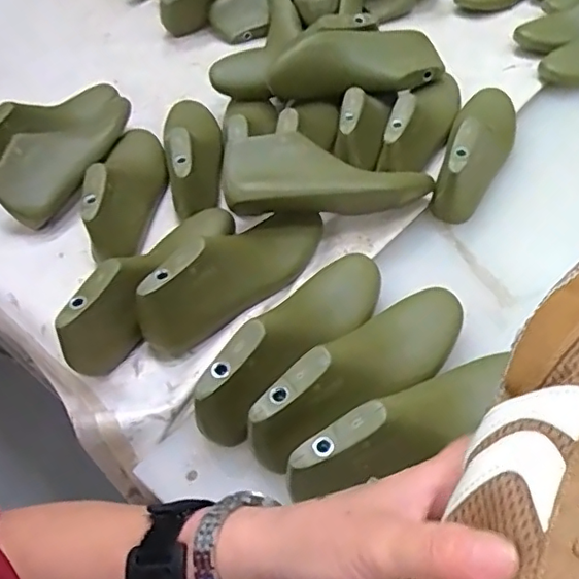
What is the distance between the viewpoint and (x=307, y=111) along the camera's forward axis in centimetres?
79.0

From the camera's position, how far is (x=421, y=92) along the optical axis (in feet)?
2.693

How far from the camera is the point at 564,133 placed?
2.641 ft

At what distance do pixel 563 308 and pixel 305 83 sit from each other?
2.186 ft

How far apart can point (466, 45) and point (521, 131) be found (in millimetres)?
353

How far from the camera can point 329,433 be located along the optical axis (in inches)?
17.97

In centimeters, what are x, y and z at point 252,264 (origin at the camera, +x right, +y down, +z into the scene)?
(-3.9, -2.7, 64.1)

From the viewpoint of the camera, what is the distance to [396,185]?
26.17 inches

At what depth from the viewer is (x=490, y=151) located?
0.707 meters

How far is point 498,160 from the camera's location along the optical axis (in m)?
0.727

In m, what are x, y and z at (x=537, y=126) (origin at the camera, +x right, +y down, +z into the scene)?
(0.349, -0.230, 0.810)

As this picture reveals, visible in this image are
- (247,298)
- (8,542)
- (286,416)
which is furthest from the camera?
(247,298)

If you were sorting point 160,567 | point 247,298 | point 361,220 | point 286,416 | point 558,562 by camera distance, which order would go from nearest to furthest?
1. point 558,562
2. point 160,567
3. point 286,416
4. point 247,298
5. point 361,220

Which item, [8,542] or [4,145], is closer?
[8,542]

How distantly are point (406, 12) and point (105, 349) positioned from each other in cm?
82.4

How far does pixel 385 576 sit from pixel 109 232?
610 mm

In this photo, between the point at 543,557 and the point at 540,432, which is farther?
the point at 540,432

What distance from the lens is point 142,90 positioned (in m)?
0.989

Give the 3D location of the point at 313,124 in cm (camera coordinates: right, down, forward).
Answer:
(3.3, -21.9, 78.7)

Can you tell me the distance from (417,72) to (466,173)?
0.217 meters

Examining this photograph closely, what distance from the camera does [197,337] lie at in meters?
0.624

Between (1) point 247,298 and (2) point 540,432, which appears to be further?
(1) point 247,298

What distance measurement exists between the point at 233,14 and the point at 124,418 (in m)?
0.764
